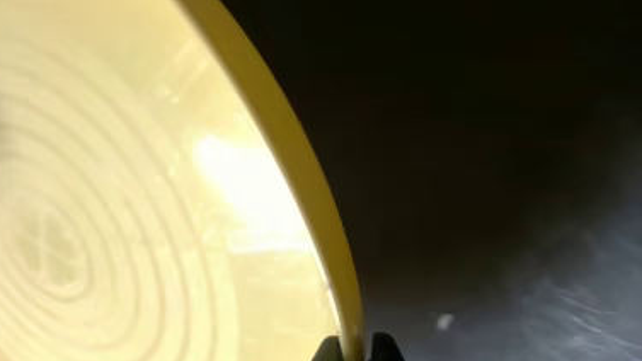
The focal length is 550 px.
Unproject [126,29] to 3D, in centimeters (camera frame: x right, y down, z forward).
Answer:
(-3.5, -2.7, 10.2)

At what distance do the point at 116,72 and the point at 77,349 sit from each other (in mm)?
85

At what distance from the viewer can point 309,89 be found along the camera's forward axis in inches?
6.82

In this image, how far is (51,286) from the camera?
0.15 meters

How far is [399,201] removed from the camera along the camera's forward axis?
159 millimetres

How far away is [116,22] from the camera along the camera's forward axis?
0.10 metres

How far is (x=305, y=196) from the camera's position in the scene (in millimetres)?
87

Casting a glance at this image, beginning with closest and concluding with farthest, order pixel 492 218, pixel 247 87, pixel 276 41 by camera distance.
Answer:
pixel 247 87, pixel 492 218, pixel 276 41

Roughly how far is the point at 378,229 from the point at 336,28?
0.198ft

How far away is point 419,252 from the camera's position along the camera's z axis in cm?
15.8

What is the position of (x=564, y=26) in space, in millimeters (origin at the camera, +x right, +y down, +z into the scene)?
(52, -33, 115)

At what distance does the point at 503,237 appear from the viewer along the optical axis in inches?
5.41

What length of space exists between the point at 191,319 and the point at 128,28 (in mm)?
64

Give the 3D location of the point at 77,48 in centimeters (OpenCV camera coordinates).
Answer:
(-4.8, -2.6, 11.2)

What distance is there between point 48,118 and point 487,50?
0.333 feet

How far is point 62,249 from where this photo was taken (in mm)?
142

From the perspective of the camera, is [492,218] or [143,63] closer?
[143,63]

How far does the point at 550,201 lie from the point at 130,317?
0.10 m

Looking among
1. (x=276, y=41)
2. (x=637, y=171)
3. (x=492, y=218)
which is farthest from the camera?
(x=276, y=41)

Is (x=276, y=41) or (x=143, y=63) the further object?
(x=276, y=41)

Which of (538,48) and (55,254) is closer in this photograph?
(538,48)

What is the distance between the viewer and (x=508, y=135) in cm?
13.0

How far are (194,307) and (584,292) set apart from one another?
9.0cm
